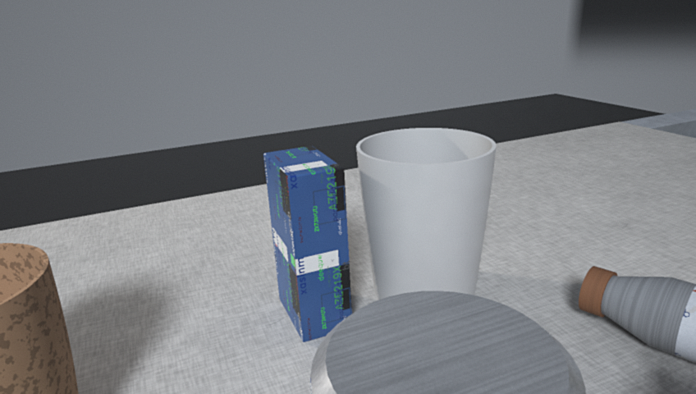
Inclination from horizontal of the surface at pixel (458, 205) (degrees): 86
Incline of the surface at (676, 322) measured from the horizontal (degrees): 68
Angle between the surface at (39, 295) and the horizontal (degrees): 90
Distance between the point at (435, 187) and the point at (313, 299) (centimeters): 10.3
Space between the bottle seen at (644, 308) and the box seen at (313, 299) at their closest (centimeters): 14.5
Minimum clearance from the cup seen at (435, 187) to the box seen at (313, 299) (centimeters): 2.2
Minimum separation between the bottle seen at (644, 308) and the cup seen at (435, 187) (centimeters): 6.6
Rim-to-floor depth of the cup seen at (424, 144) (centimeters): 10.8
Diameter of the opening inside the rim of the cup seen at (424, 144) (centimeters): 8.8
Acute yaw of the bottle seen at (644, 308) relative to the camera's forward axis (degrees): 45
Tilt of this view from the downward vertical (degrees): 69
